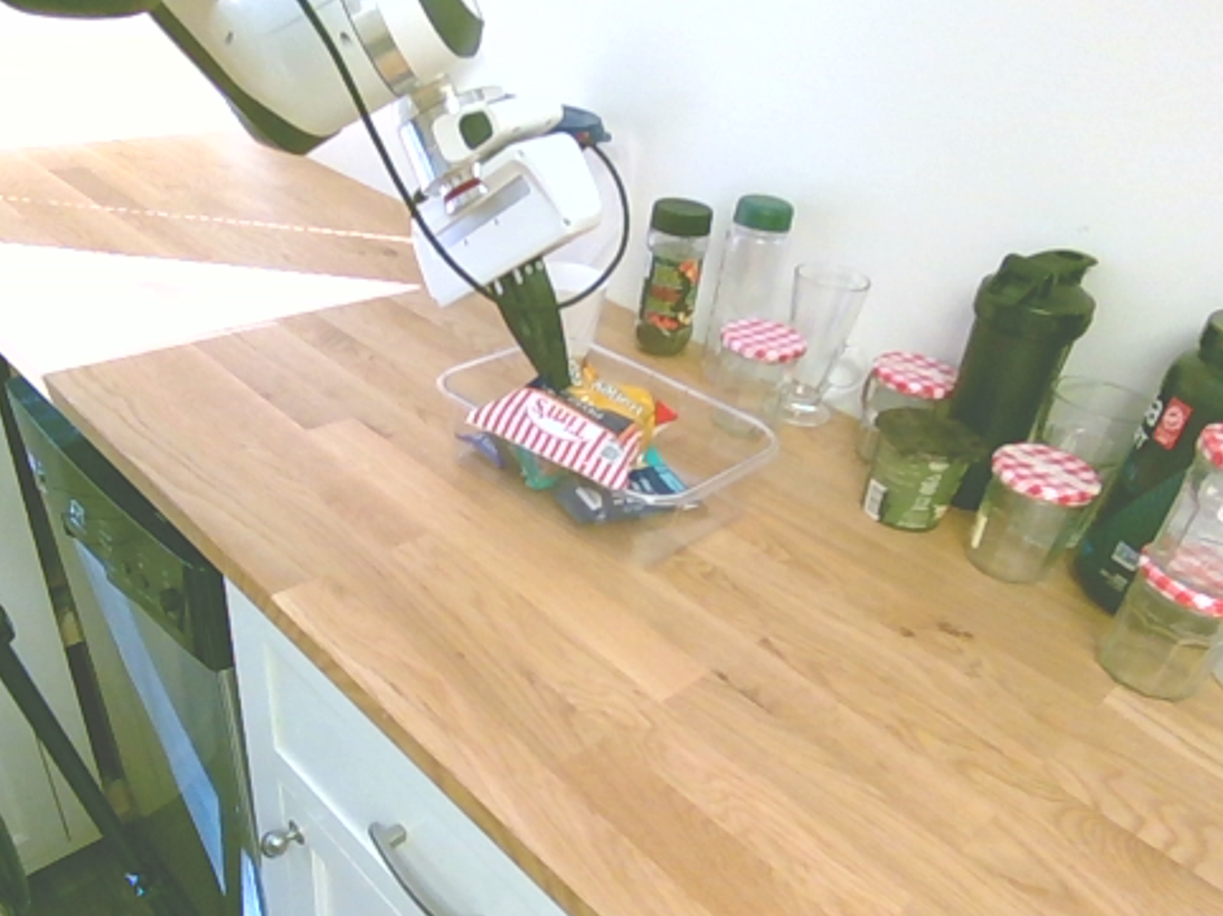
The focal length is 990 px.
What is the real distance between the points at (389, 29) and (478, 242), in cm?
17.3
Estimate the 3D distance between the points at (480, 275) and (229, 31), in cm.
25.6
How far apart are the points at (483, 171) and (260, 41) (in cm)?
16.8
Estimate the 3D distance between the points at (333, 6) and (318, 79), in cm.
4.4
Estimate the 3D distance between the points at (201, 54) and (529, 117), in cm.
22.0
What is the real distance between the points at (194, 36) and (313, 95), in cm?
10.1
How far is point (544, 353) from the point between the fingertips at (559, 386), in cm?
3.2
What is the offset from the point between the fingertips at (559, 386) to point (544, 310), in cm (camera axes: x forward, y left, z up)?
-2.7, 1.2, 5.4
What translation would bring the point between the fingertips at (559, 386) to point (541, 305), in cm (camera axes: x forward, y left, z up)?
-2.9, 1.4, 5.7
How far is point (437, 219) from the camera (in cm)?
79.6
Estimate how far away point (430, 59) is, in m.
0.65
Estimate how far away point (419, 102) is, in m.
0.72
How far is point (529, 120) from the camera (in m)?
0.69
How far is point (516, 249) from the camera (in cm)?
74.4
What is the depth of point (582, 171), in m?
0.70
